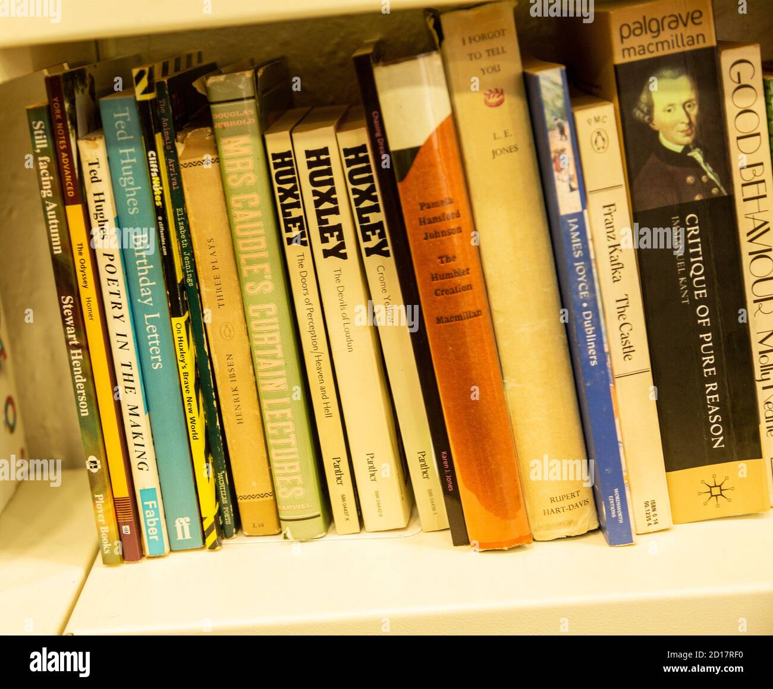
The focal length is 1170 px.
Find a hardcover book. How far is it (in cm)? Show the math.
Pixel: (455, 296)
Endpoints: (408, 60), (501, 547)
Size in the image = √((501 - 408)² + (547 - 60)²) = 496 px
Real size ≈ 20.1 cm
Depth = focal length × real size / size in the image = 1170 × 20.1 / 496 = 47.4 cm
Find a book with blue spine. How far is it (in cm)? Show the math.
Pixel: (577, 290)
Endpoints: (543, 62), (620, 541)
Size in the image = √((620 - 543)² + (541 - 62)²) = 485 px
Real size ≈ 19.6 cm
Depth = focal length × real size / size in the image = 1170 × 19.6 / 485 = 47.3 cm
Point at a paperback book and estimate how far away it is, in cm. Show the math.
Pixel: (65, 135)
Endpoints: (72, 69), (126, 560)
Size in the image = √((126 - 72)² + (560 - 69)²) = 494 px
Real size ≈ 20.8 cm
Depth = focal length × real size / size in the image = 1170 × 20.8 / 494 = 49.3 cm
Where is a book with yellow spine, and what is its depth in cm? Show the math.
Pixel: (624, 312)
Endpoints: (590, 96), (654, 528)
Size in the image = √((654 - 590)² + (528 - 96)²) = 437 px
Real size ≈ 18.0 cm
Depth = focal length × real size / size in the image = 1170 × 18.0 / 437 = 48.2 cm
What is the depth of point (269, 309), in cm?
49.4
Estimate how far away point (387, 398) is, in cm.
51.0
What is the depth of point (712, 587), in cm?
46.2
